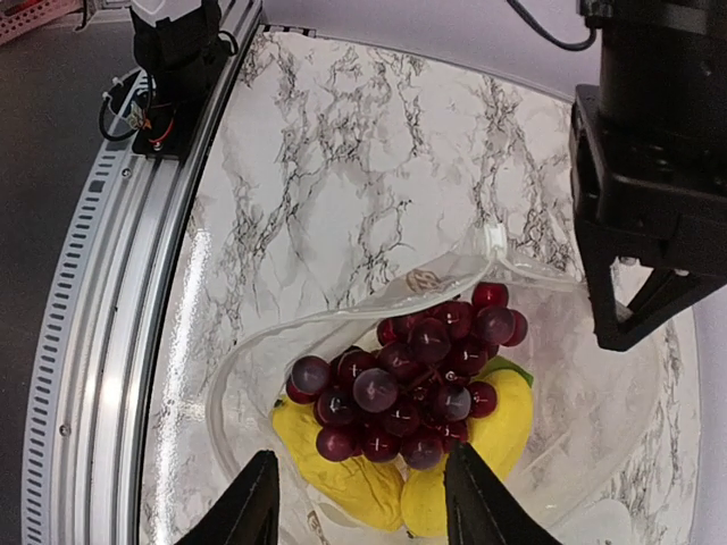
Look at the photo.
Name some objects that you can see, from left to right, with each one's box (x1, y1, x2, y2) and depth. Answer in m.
- yellow mango: [271, 397, 403, 531], 0.206 m
- red grape bunch: [286, 283, 528, 470], 0.182 m
- yellow mango: [401, 370, 533, 537], 0.195 m

